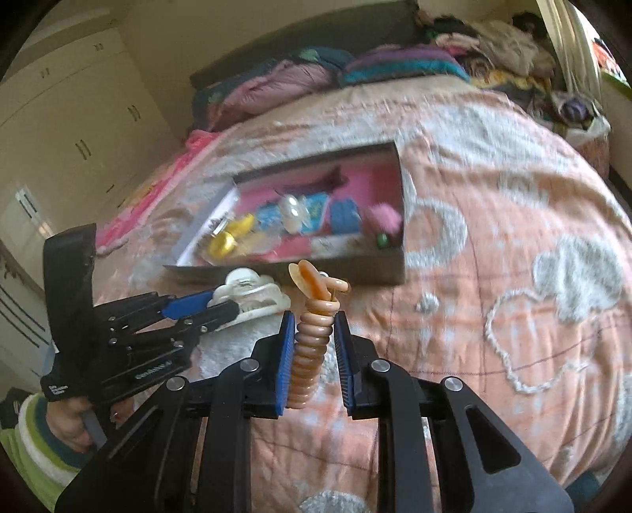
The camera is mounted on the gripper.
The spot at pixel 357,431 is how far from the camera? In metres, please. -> 0.133
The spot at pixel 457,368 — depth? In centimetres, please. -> 13.6
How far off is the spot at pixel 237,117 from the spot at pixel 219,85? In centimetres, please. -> 28.3
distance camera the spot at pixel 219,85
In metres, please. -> 1.125
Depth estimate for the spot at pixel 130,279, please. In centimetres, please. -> 39.9
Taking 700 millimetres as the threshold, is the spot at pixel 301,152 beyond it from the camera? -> no
